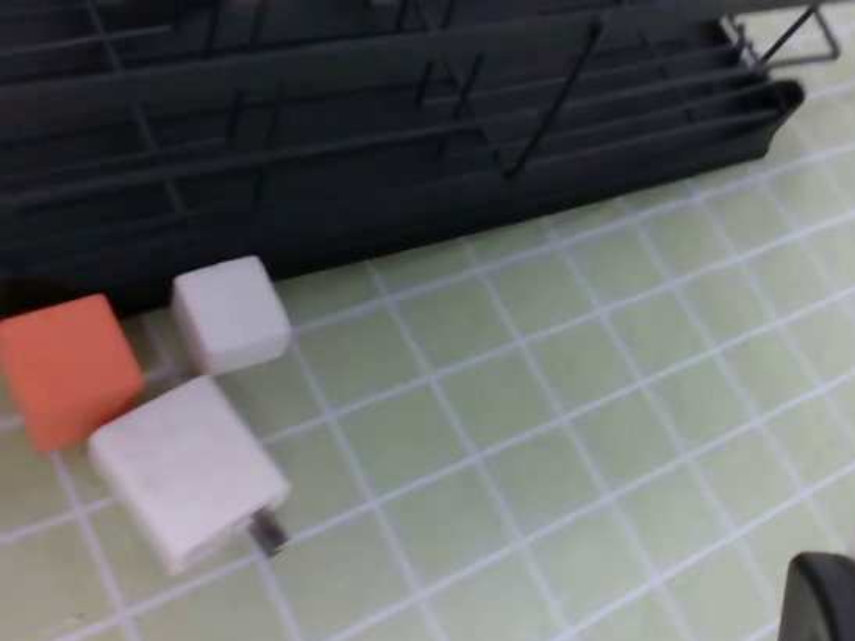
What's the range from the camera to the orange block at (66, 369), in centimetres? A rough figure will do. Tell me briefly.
The orange block at (66, 369) sits 31 centimetres from the camera.
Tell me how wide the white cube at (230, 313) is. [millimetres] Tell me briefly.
The white cube at (230, 313) has a width of 39 millimetres.
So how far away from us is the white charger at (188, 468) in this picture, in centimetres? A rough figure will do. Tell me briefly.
The white charger at (188, 468) lies at roughly 32 centimetres from the camera.
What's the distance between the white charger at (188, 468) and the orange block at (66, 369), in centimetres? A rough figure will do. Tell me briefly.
The distance from the white charger at (188, 468) to the orange block at (66, 369) is 5 centimetres.
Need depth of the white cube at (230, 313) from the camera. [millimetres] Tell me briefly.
Measured from the camera, the white cube at (230, 313) is 351 millimetres away.
